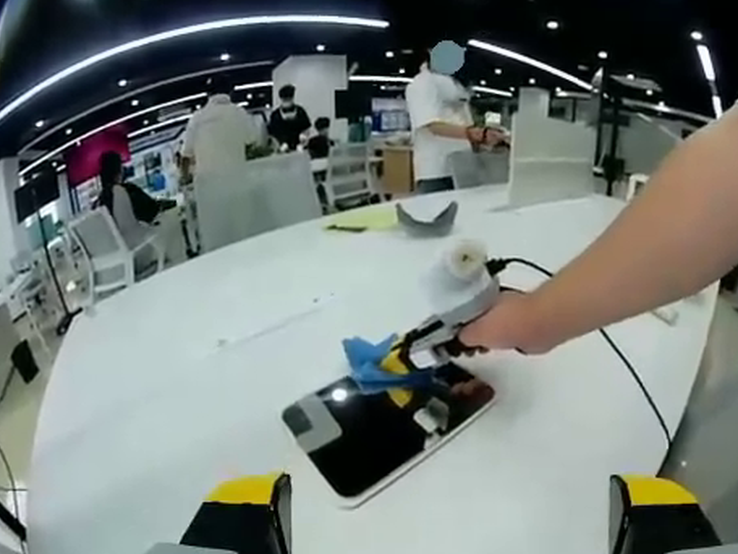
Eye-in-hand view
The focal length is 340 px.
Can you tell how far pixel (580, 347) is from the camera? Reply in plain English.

Maybe 44.4 centimetres.

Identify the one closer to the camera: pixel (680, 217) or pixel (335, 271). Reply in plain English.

Should be pixel (680, 217).

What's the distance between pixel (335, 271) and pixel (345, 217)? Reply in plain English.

roughly 45.8 centimetres

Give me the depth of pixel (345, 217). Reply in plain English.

119.7 centimetres.

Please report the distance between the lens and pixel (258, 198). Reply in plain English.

The camera is 118.5 centimetres from pixel (258, 198).

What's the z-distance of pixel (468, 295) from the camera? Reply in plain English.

About 32.9 centimetres.

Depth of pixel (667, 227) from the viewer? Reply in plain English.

Around 17.2 centimetres.

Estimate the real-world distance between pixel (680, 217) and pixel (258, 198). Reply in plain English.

Somewhere around 121.8 centimetres.

